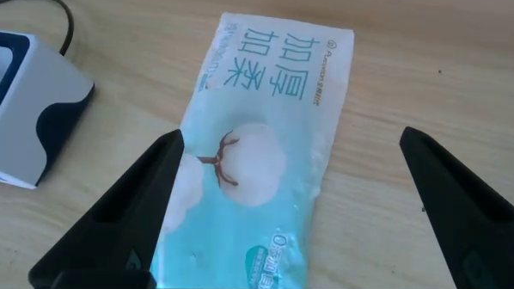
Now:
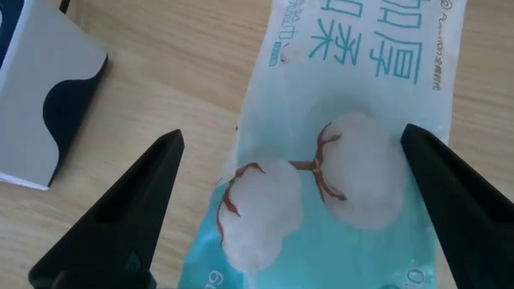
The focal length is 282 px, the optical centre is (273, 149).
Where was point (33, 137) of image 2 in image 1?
[27, 145]
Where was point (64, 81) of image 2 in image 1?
[55, 103]
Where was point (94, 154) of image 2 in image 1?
[76, 162]
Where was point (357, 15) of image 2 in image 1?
[264, 53]
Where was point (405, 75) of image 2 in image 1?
[294, 93]
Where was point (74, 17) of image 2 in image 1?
[72, 57]
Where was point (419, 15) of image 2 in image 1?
[309, 53]
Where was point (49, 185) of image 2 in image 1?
[36, 185]
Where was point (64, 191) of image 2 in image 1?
[49, 191]
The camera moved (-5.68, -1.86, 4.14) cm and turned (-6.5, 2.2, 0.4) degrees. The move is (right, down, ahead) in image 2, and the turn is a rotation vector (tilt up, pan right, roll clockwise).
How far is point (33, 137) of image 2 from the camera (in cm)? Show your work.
Same point in image 1: (27, 145)
Lens distortion: small
Corrected for the turn = (27, 145) rotated by (6.5, -2.2, -0.4) degrees = (5, 114)
Disparity in x = 5 − 33 = -28 px
Pixels from centre = 5 − 273 = -268 px
Depth = (focal length × move right − pixels from centre × move ahead) / disparity = (282 × (-5.68) − (-268) × 4.14) / (-28) = (-1601.76 − (-1109.52)) / (-28) = -492.24 / (-28) = 17.6 cm
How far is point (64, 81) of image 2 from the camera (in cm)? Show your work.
Same point in image 1: (55, 103)
Lens distortion: small
Corrected for the turn = (55, 103) rotated by (6.5, -2.2, -0.4) degrees = (31, 69)
Disparity in x = 31 − 64 = -33 px
Pixels from centre = 31 − 273 = -242 px
Depth = (focal length × move right − pixels from centre × move ahead) / disparity = (282 × (-5.68) − (-242) × 4.14) / (-33) = (-1601.76 − (-1001.88)) / (-33) = -599.88 / (-33) = 18.2 cm
